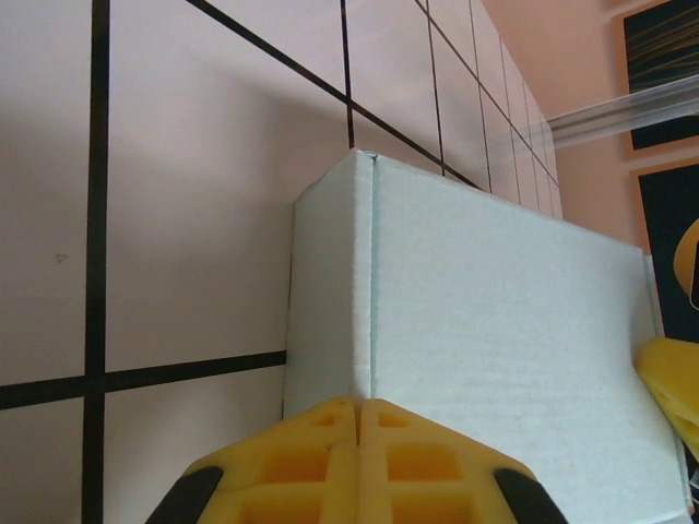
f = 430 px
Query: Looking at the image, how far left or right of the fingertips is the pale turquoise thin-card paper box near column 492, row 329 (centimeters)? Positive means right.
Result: +4.2
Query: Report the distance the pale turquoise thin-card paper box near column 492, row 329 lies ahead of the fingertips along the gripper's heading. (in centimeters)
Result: 3.9
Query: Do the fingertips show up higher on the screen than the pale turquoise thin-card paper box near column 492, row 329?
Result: no
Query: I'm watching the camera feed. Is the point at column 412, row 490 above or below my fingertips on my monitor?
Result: below
